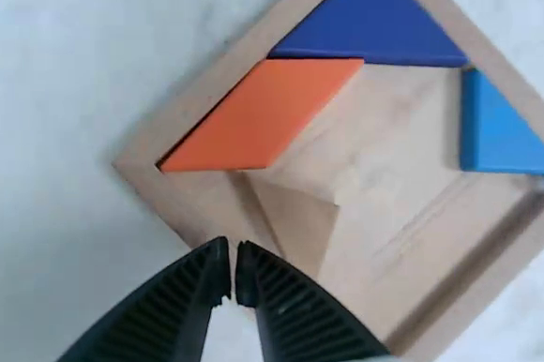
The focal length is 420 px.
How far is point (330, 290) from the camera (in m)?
0.155
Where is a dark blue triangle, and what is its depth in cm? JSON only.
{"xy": [370, 22], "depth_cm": 14.8}
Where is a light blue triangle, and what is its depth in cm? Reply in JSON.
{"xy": [497, 125], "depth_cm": 14.9}
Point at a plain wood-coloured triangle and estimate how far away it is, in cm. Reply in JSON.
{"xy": [305, 223], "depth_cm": 15.4}
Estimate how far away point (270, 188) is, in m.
0.153
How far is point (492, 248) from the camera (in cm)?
15.4
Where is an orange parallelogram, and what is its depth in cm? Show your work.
Location: (263, 116)
Edges: (234, 87), (290, 144)
Apparent span = sqrt((290 - 234)^2 + (144 - 87)^2) = 80 px
Real span: about 2.7 cm
Distance = focal length * real span / apparent span = 420 * 2.7 / 80 = 14.2 cm
